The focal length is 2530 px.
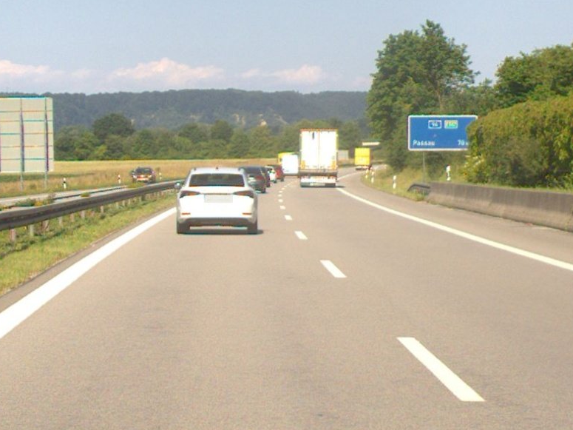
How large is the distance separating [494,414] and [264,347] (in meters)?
5.35

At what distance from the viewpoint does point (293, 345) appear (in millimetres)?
21335

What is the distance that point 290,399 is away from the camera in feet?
54.8

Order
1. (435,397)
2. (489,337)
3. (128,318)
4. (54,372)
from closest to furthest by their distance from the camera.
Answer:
(435,397)
(54,372)
(489,337)
(128,318)

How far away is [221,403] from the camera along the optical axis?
16.4 m

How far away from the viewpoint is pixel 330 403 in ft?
53.8

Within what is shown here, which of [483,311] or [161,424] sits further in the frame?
[483,311]

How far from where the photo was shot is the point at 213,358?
1976 cm

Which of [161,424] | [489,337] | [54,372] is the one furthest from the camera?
[489,337]

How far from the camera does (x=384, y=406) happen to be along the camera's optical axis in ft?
52.9

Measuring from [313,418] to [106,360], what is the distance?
4.44 m

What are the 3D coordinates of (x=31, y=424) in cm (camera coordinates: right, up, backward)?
(-151, -124, -1505)

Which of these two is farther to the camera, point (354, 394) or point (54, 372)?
point (54, 372)

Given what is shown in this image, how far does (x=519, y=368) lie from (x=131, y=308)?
778 cm

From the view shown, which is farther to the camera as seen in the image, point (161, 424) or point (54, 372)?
point (54, 372)

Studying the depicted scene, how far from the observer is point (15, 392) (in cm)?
1703

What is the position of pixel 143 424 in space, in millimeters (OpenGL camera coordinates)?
(-853, -1235, -15071)

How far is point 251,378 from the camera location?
18.1 meters

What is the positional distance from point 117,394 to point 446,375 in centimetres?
280

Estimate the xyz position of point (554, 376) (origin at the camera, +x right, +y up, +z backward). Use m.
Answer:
(1.96, -1.17, -18.54)

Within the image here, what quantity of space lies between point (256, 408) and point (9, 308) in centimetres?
1048

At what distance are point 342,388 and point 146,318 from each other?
24.9 ft

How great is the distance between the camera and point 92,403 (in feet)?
53.5
